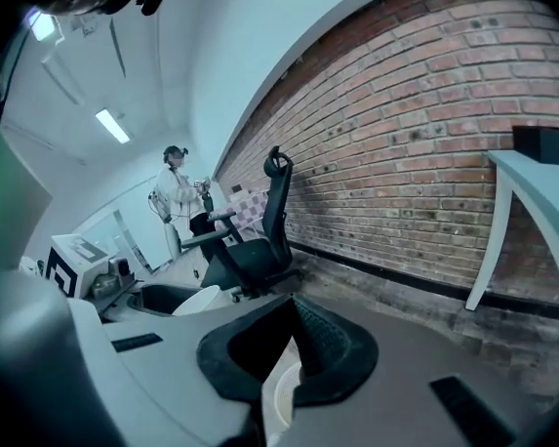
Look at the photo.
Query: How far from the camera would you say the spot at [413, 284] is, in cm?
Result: 64.4 cm
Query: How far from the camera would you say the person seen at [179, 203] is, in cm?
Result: 131.4 cm
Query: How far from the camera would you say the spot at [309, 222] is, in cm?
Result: 125.1 cm
